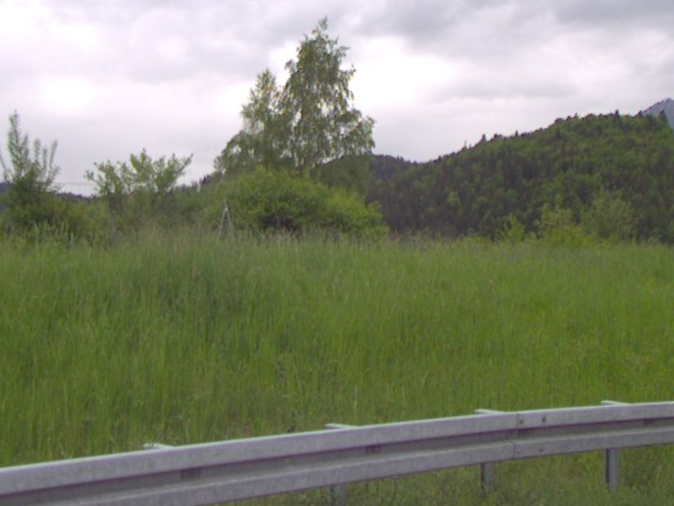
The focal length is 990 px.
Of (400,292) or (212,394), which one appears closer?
(212,394)

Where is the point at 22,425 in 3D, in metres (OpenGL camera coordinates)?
(-2.30, -1.21, -7.05)

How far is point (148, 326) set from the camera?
8.80 metres

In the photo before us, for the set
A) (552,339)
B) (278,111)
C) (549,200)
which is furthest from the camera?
(278,111)

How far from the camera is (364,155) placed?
45198 millimetres

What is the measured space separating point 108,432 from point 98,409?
33cm

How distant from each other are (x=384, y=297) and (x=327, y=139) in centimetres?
3305

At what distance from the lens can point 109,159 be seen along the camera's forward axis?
1843cm

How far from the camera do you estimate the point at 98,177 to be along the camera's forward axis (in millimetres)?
17700

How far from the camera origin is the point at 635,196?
42.5 metres

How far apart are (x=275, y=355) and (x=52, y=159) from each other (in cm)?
890

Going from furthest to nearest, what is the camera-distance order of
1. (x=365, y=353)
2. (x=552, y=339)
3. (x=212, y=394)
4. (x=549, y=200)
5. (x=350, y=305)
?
(x=549, y=200) > (x=552, y=339) > (x=350, y=305) > (x=365, y=353) > (x=212, y=394)

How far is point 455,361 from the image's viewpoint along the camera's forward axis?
1073 centimetres

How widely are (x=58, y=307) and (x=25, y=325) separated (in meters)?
1.13

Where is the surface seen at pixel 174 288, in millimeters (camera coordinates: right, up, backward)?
(-1678, -345, -10096)

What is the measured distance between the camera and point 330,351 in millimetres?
9650

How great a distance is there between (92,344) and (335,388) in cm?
233

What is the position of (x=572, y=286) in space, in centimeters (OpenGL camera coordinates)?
(377, -53, -1675)

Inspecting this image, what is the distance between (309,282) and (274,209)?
1158 cm

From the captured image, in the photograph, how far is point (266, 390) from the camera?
8.87 meters

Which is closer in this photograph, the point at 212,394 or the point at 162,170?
the point at 212,394

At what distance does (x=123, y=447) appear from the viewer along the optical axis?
7.41 metres
